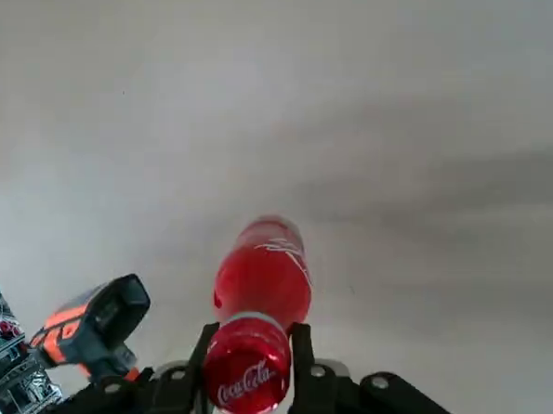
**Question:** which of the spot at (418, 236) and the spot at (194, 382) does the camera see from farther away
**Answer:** The spot at (418, 236).

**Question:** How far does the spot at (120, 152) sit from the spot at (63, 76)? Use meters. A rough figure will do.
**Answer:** Approximately 0.16 m.

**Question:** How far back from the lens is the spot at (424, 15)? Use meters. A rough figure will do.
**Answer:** Approximately 0.34 m.

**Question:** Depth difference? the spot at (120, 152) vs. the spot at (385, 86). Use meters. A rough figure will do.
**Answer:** Approximately 0.22 m.

